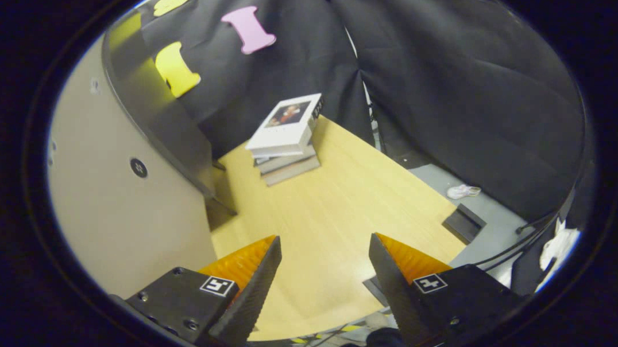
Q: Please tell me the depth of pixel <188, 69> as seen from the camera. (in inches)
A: 20.5 in.
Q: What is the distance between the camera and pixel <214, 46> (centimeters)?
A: I'd estimate 51.5 cm.
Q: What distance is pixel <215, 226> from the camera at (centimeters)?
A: 46.2 cm or so.
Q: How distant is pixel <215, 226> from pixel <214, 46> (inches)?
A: roughly 31.0 in
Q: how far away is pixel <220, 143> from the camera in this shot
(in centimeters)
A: It's about 74.3 cm away.
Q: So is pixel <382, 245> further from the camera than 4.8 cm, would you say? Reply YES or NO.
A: YES
